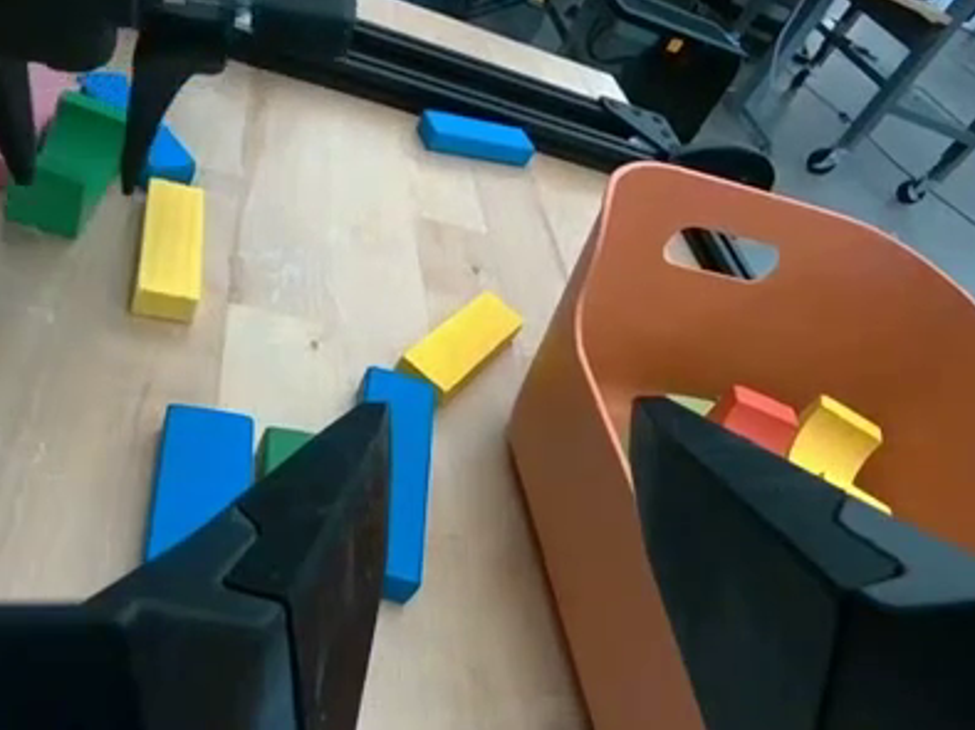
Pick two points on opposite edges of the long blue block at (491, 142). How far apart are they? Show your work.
Actual size ≈ 7.6 cm
Opposite edges: (418, 127), (532, 151)
Apparent size = √((532 − 418)² + (151 − 127)²) = 116 px
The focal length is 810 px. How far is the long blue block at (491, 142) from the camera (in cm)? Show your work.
Distance = focal length × actual size ÷ apparent size = 810 × 7.6 ÷ 116 = 53.1 cm
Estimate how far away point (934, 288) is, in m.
0.343
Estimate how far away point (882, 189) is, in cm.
338.3
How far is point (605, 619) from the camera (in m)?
0.249
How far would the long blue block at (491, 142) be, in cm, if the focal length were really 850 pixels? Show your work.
Distance = focal length × actual size ÷ apparent size = 850 × 7.6 ÷ 116 = 55.7 cm
